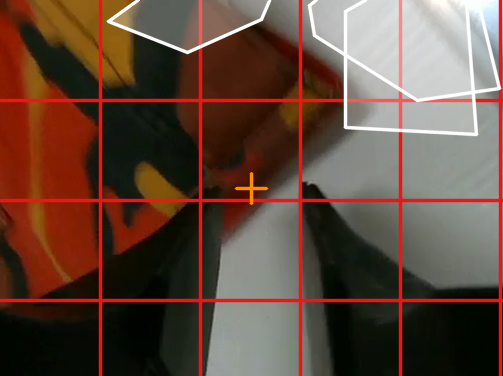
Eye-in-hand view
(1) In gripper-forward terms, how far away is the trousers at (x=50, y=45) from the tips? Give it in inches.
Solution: approx. 2.0 in
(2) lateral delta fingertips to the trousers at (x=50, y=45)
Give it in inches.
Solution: 2.7 in left
